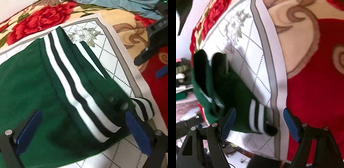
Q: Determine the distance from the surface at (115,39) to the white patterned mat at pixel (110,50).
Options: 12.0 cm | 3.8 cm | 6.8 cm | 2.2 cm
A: 6.8 cm
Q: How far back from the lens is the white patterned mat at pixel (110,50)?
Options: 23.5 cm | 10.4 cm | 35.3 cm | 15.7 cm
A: 35.3 cm
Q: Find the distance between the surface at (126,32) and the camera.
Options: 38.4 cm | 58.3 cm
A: 38.4 cm
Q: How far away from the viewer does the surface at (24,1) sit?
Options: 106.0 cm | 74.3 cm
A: 74.3 cm
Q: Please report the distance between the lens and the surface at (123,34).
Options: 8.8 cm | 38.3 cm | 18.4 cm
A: 38.3 cm
